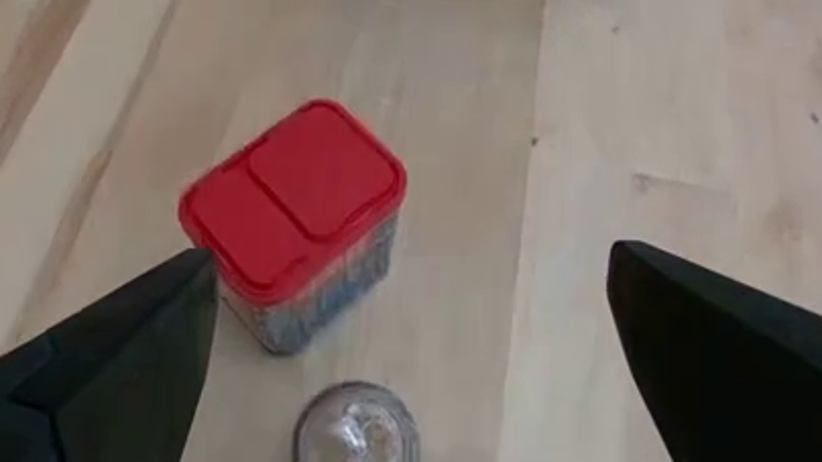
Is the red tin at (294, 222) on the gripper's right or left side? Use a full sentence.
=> For alignment with the red tin, the direction of travel is left.
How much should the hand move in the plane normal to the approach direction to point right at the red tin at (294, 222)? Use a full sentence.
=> In gripper coordinates, pointing the fingers straight at the red tin at (294, 222) calls for a shift of 3 cm to the left and 3 cm down.
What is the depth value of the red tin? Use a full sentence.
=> The range from the camera to the red tin is 20 cm.
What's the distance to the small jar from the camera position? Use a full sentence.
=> The camera's distance to the small jar comes out to 19 cm.
